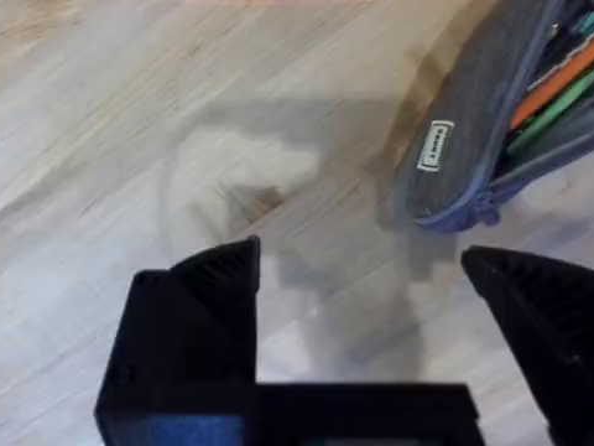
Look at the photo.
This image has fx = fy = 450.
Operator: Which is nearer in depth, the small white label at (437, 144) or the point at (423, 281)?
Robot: the small white label at (437, 144)
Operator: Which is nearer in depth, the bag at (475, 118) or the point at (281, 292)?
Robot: the bag at (475, 118)
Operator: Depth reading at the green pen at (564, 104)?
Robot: 353 millimetres
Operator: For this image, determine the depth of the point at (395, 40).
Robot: 373 millimetres
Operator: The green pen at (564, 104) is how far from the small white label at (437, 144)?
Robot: 101 millimetres
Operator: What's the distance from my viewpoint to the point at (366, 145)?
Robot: 382 millimetres
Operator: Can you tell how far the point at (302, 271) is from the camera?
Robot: 394 millimetres
